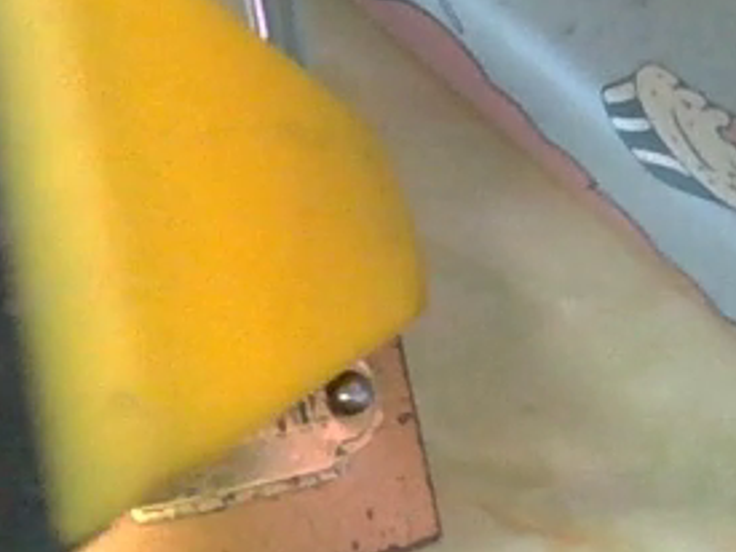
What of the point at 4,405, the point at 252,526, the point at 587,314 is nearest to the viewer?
the point at 4,405

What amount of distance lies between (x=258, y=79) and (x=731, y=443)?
0.074 meters

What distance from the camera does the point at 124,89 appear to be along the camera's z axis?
52mm

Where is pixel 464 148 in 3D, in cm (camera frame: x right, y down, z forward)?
(1.1, -1.5, 12.1)

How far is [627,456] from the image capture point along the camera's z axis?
4.50 inches

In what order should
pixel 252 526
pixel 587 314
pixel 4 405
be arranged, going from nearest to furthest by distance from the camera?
1. pixel 4 405
2. pixel 252 526
3. pixel 587 314

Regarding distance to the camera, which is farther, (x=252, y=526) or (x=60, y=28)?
(x=252, y=526)

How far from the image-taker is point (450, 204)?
12.0cm

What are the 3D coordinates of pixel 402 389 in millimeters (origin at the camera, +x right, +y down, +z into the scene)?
(2, 8, 78)

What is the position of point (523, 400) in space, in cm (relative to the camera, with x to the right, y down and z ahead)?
(1.6, 1.3, 11.5)

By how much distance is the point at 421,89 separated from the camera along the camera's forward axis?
122 millimetres

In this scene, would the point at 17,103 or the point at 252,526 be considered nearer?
the point at 17,103

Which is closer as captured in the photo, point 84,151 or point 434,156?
point 84,151

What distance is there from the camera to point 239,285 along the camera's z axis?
0.056 metres

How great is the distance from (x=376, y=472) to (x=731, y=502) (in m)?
0.054

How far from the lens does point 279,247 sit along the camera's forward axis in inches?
2.37

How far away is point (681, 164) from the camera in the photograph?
9.8 cm

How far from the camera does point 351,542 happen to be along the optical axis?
0.244ft

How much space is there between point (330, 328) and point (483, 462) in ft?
0.182

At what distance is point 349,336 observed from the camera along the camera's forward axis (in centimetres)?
6.5

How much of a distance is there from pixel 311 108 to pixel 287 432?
0.074ft
